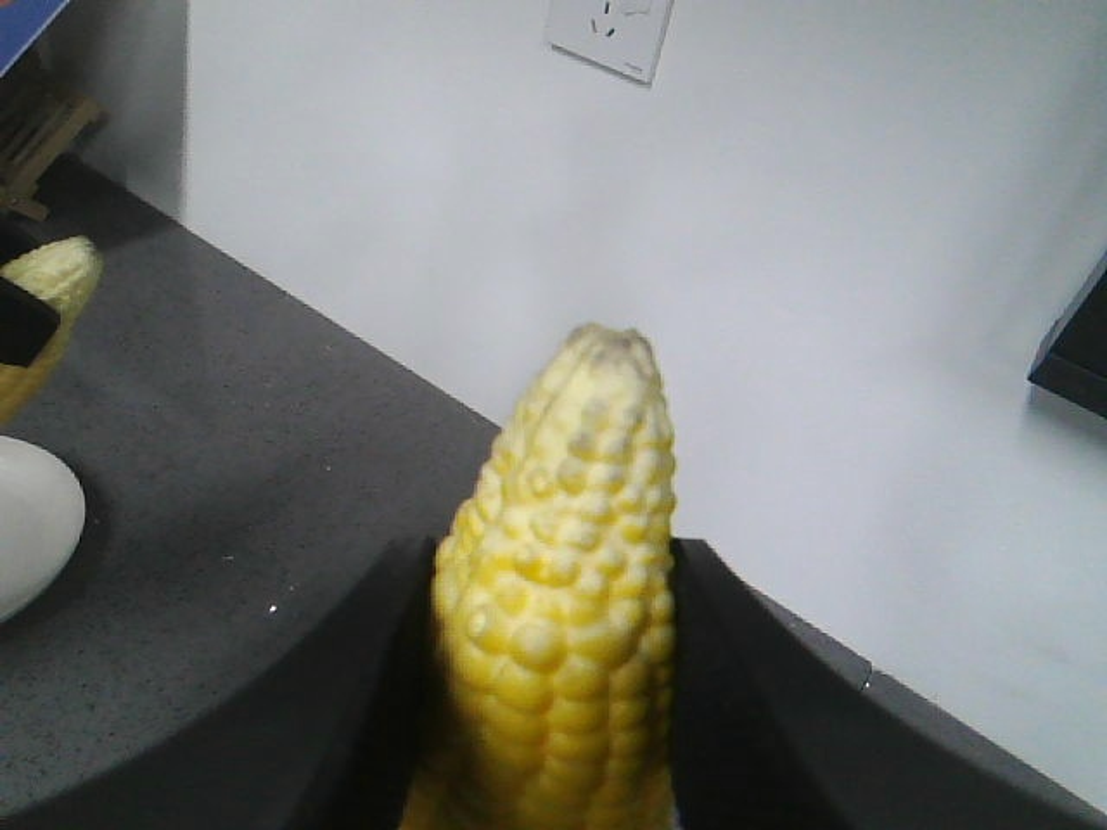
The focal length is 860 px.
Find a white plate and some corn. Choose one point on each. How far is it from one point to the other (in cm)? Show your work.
White plate: pixel (40, 491), depth ~ 64.6 cm
Corn: pixel (547, 725), depth ~ 9.8 cm
Difference in the image plane ~ 38.2 cm
Depth difference = 64.6 - 9.8 = 54.8 cm
Distance = sqrt(difference in the image plane**2 + depth difference**2) = sqrt(38.2**2 + 54.8**2) = 66.8 cm
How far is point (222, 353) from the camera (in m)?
0.836
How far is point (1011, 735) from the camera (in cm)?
65.0
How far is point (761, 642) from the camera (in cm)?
9.0
